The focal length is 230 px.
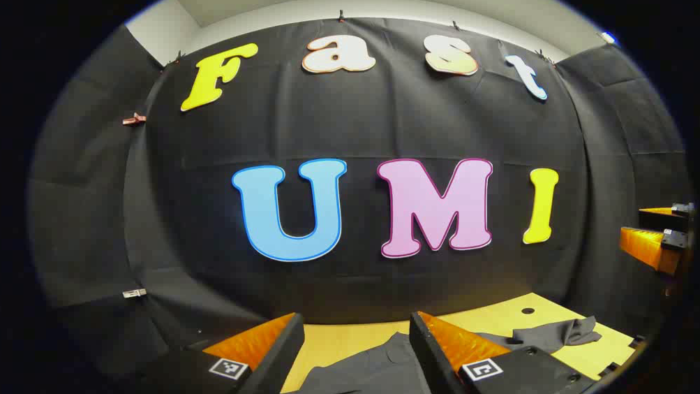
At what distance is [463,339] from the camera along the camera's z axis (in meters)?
0.086

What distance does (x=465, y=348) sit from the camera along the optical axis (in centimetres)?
7.6

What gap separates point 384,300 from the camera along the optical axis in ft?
2.138

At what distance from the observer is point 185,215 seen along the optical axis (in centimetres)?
60.7

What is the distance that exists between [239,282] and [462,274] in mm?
750

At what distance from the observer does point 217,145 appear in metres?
0.605

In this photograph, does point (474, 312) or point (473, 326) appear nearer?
point (473, 326)

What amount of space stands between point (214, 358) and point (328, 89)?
2.382 ft

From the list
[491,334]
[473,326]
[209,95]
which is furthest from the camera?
[209,95]

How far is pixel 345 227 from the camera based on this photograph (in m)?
0.624

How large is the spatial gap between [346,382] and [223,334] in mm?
531

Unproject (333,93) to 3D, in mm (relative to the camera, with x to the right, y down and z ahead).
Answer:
(-53, -364, 623)

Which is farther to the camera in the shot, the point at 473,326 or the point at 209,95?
the point at 209,95

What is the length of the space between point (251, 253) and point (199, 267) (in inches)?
9.36

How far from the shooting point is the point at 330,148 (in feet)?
2.029

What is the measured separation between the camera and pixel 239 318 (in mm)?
649

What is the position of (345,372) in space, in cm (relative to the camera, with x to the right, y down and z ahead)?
(-1.6, 50.3, 40.2)

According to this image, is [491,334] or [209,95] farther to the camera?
[209,95]

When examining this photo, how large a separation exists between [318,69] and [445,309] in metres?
1.024

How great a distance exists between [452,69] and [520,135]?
353 millimetres

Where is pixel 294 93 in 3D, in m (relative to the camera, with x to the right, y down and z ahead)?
(-0.175, -0.371, 0.618)

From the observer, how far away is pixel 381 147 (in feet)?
2.029

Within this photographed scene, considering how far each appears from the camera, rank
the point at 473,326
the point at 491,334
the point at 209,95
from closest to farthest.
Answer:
1. the point at 491,334
2. the point at 473,326
3. the point at 209,95
